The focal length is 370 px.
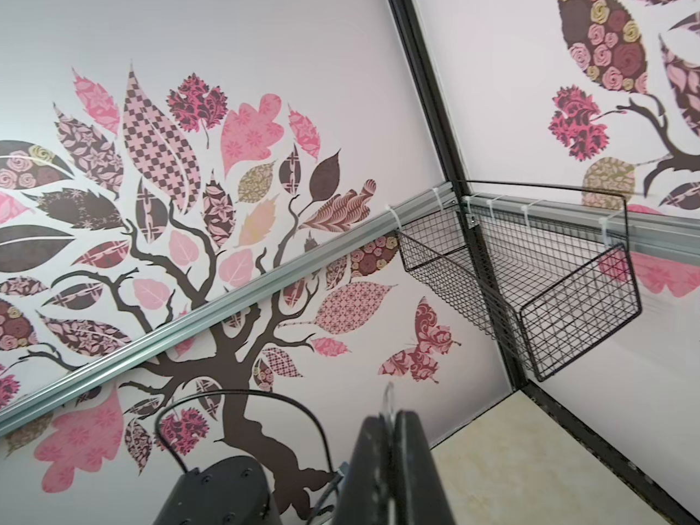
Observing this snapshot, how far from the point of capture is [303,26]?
1.964ft

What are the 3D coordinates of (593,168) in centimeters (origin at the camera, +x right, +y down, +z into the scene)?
(29.3, -10.5, 40.2)

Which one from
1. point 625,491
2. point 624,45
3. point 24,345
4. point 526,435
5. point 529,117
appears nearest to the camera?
point 624,45

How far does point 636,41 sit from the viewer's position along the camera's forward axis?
0.962 ft

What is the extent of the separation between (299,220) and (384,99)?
258 mm

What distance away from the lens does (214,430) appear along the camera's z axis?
73.7 cm

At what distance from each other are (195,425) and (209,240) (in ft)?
1.04

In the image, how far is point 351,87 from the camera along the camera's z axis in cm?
63.6

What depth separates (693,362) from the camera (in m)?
0.40

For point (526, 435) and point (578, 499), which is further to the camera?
point (526, 435)

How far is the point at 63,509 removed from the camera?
714 mm

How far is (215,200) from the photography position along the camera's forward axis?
0.64 metres

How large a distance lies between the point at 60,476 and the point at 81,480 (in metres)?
0.03

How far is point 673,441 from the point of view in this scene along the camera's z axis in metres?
0.48

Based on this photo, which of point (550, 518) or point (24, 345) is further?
point (24, 345)

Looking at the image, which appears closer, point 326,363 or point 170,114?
point 170,114

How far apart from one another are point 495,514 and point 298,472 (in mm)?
384

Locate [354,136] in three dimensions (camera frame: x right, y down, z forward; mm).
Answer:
(10, -216, 657)

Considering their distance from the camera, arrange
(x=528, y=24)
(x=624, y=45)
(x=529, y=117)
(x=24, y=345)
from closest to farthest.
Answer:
(x=624, y=45) < (x=528, y=24) < (x=529, y=117) < (x=24, y=345)

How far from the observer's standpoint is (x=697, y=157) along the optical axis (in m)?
0.29

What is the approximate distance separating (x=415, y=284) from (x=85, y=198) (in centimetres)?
57.2

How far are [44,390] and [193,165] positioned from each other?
38.5 cm

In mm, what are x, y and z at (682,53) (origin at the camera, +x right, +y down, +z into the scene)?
(280, -163, 265)
